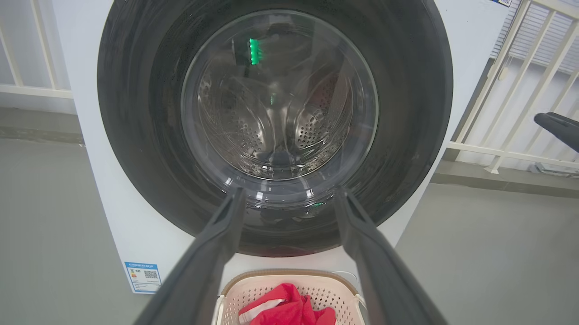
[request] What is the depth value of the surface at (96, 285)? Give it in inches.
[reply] 19.3 inches
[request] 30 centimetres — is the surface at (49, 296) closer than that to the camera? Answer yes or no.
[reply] no
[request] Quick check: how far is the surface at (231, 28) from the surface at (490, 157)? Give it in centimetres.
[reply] 186.1 centimetres
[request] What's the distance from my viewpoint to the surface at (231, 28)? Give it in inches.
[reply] 11.4 inches
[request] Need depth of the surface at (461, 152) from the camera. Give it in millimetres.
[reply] 1455 millimetres
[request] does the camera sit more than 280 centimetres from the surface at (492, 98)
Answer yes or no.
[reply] no
